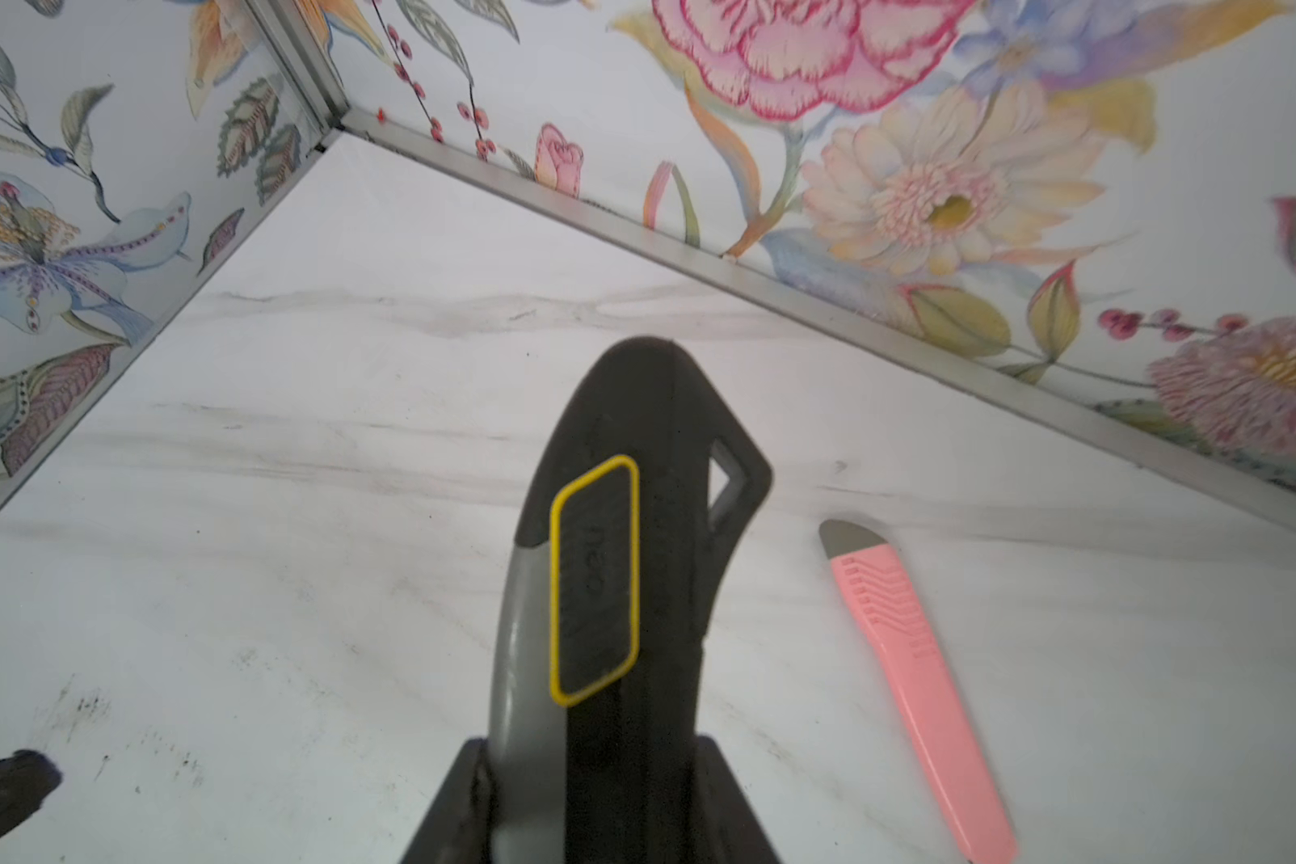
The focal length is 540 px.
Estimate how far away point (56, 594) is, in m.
0.358
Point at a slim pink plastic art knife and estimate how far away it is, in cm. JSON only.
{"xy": [868, 567], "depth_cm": 28.3}
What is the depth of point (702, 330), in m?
0.362
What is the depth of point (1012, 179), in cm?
27.2
